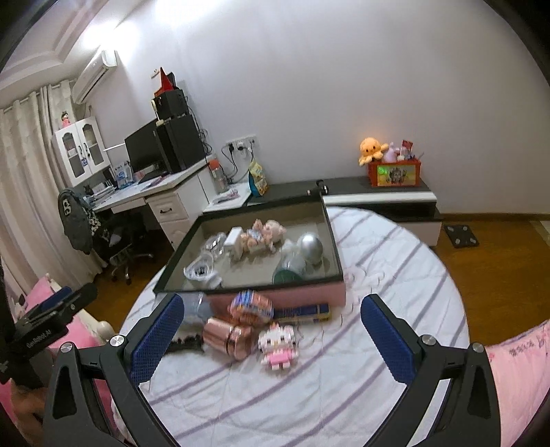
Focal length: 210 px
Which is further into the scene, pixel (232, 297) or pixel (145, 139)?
pixel (145, 139)
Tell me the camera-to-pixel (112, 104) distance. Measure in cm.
142.0 centimeters
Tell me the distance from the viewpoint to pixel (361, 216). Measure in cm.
40.9 centimeters
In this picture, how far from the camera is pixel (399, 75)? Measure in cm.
85.1 centimeters
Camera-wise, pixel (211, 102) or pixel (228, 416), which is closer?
pixel (228, 416)
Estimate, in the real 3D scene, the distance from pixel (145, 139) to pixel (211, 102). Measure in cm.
64.8 centimeters
